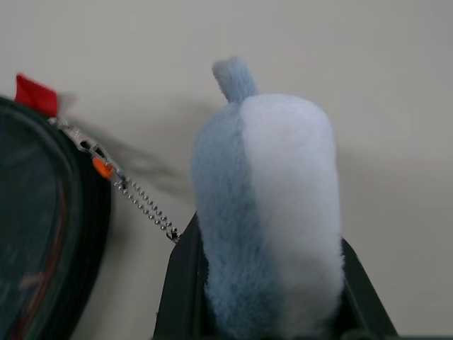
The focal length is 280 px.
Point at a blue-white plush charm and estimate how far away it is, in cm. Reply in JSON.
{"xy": [265, 205], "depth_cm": 5.8}
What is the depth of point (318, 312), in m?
0.060
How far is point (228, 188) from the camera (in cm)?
6.1
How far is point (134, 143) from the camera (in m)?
0.146
